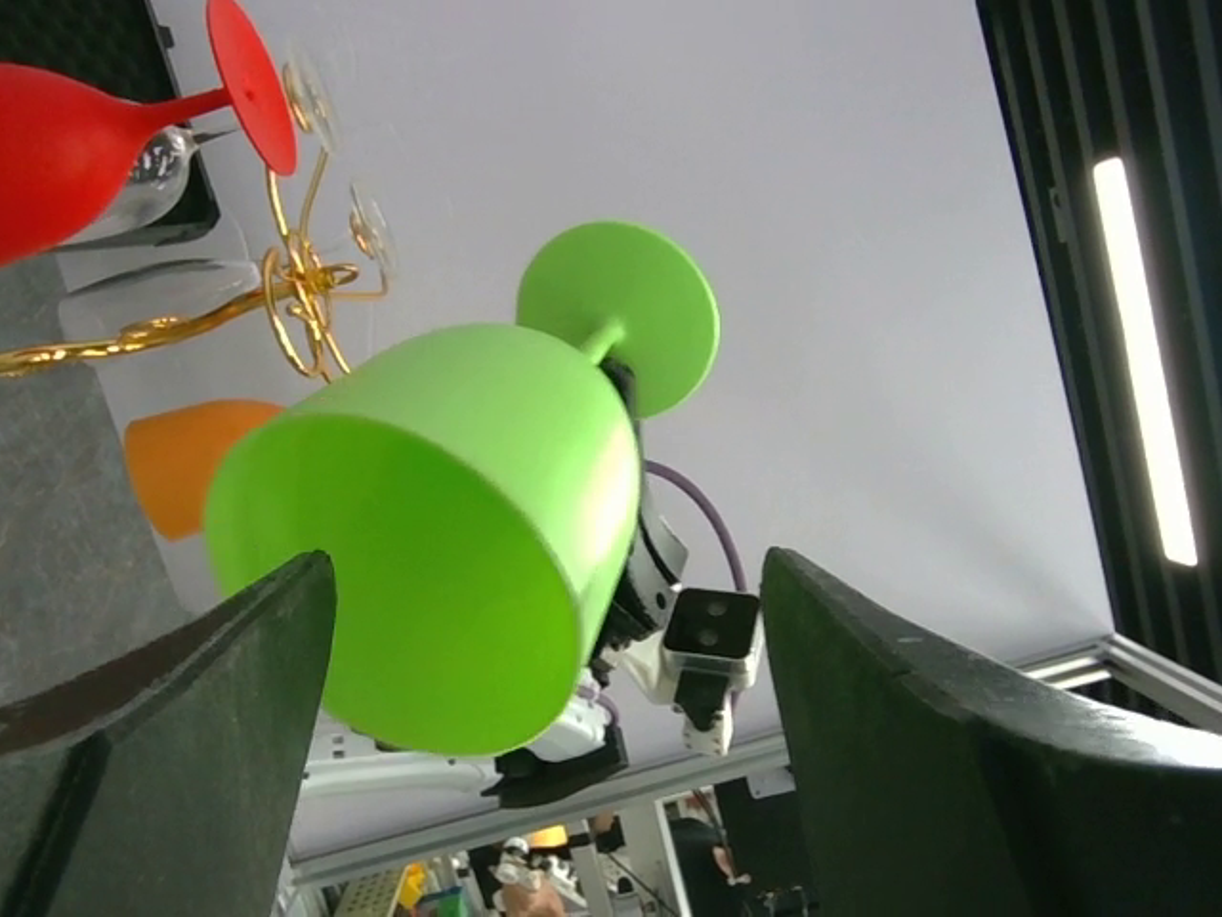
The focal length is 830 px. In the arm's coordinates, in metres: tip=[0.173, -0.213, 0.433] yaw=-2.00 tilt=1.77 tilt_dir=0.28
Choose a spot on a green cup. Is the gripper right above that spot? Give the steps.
Green cup: at (445, 472)
Spot straight below the gripper: (552, 564)
Gap right in the picture ≈ -0.022 m
Gap up in the picture ≈ -0.002 m
Picture right, in the arm's axes = (cos(yaw), sin(yaw)) = (cos(-2.00), sin(-2.00)) = (-0.416, -0.909)
Picture up, in the arm's axes = (-sin(yaw), cos(yaw)) = (0.909, -0.416)
Move = gap right × picture right + gap up × picture up = -0.022 × (-0.416, -0.909) + (-0.002) × (0.909, -0.416) = (0.007, 0.021) m
Goal = tip + move = (0.173, -0.213) + (0.007, 0.021) = (0.180, -0.192) m
Length of the move = √(0.007² + 0.021²) = 0.022 m
Lined up (within 0.02 m)? 0.022 ≥ 0.02, so no
